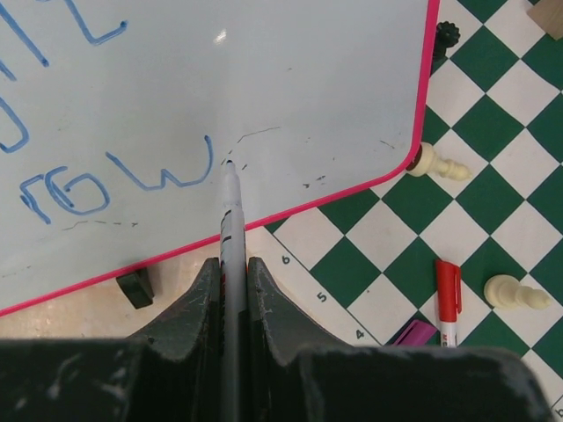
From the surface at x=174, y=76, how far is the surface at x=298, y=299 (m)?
0.172 metres
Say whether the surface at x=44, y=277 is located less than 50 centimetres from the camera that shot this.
yep
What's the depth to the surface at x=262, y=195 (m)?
0.240 metres
